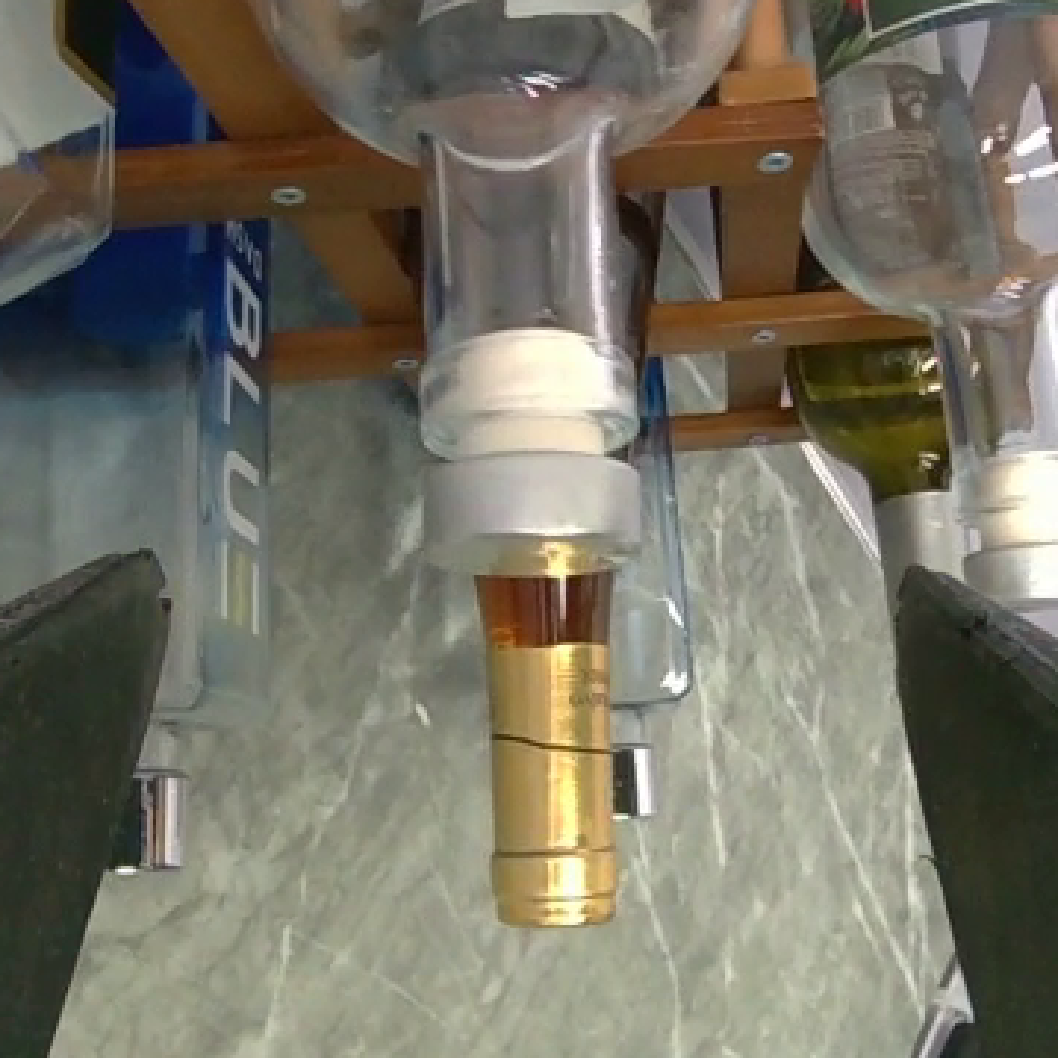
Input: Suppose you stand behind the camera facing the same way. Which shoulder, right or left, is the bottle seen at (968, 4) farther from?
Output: left
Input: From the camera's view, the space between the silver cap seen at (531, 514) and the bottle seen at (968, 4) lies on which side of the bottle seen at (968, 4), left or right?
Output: left
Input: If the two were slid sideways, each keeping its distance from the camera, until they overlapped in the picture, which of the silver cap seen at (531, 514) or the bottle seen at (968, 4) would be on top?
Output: the silver cap
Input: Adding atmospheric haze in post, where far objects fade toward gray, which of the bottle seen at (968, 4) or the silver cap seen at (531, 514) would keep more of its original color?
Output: the silver cap
